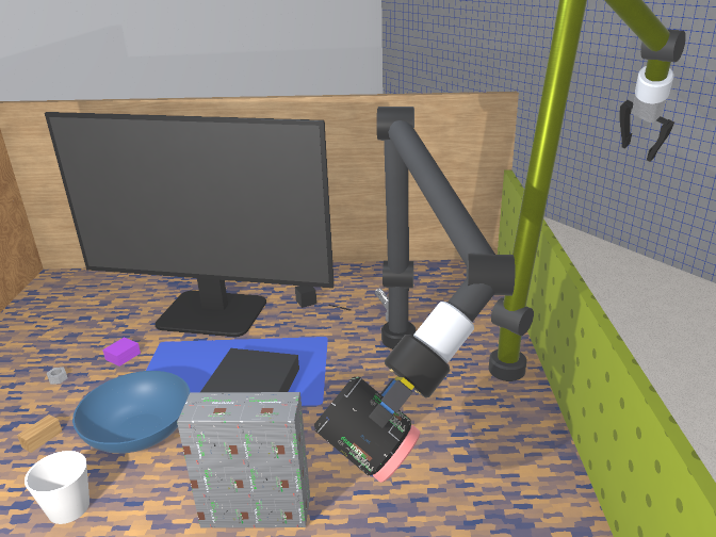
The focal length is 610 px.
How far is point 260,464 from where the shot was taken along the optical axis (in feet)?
2.797

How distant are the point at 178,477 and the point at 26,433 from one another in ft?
0.956

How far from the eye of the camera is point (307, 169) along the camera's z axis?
4.033 feet

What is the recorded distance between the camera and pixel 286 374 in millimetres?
1178

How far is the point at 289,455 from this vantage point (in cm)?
84.3

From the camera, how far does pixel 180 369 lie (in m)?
1.267

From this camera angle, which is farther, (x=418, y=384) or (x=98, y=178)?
(x=98, y=178)

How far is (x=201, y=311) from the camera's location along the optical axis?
144.6 cm

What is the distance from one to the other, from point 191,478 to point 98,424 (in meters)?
0.324

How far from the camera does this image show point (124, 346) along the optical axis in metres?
1.301

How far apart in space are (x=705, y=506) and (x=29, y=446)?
40.23 inches

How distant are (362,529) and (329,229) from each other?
0.602 meters

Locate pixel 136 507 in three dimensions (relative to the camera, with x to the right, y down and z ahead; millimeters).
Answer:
(-339, 367, 957)

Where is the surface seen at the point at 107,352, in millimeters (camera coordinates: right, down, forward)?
(-516, 172, 1288)

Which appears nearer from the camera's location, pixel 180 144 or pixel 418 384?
pixel 418 384

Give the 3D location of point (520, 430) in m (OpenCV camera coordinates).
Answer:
(0.286, 0.286, 1.069)

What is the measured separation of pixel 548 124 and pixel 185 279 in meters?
1.005

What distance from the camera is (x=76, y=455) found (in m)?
0.959

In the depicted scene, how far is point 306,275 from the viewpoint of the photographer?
134.5 centimetres

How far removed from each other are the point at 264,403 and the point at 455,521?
0.338 m
